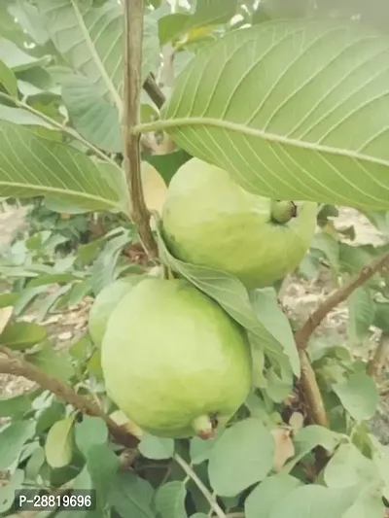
1. From the camera, how far is the guava leaf at pixel (223, 295)? Tell me briefly.
57.4 cm, roughly.
2. From the camera, how far is the spot at (378, 54)? Tell me briefly.
45.5 cm, roughly.
3. From the camera, how far is the guava fruit at pixel (175, 360)? Tell me briefly.
57.2 cm, roughly.
